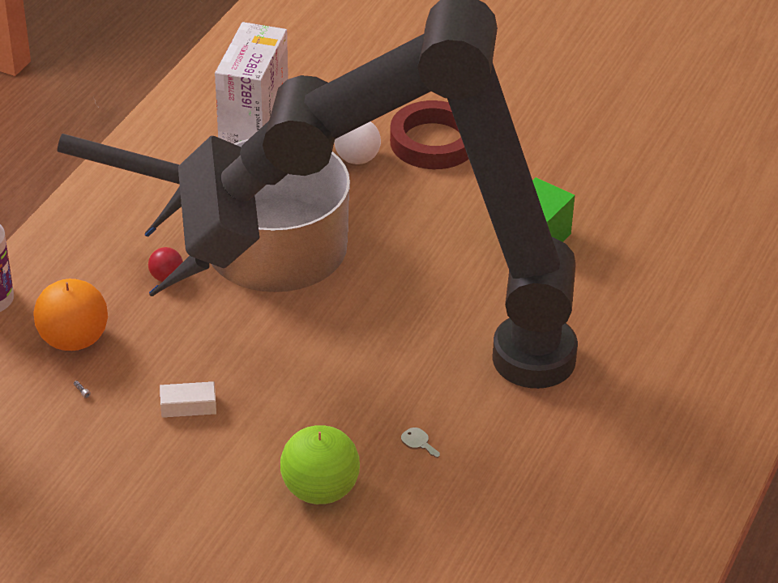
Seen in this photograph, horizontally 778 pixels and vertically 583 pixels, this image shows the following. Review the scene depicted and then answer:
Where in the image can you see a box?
(250, 80)

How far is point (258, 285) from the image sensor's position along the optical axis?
2.273 metres

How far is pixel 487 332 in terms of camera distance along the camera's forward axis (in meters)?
2.234

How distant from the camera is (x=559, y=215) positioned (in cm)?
230.6

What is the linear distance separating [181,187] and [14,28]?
1.513 metres

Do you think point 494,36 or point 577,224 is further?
point 577,224

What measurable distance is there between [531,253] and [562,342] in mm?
151

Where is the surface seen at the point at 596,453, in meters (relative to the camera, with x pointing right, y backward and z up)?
(0.217, -2.100, -0.170)

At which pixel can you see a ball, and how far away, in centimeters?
(359,144), 241.1 centimeters

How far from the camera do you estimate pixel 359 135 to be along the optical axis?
94.91 inches

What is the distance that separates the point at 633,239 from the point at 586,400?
277 millimetres

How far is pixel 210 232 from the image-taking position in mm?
2046

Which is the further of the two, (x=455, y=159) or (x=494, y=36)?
(x=455, y=159)

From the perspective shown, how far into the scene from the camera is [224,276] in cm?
229.3

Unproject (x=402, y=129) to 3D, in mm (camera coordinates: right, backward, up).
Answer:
(16, -2465, 200)

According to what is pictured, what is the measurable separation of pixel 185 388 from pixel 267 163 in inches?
10.75

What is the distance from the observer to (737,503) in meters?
2.052

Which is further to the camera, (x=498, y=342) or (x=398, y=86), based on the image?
(x=498, y=342)

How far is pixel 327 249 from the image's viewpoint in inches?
89.25
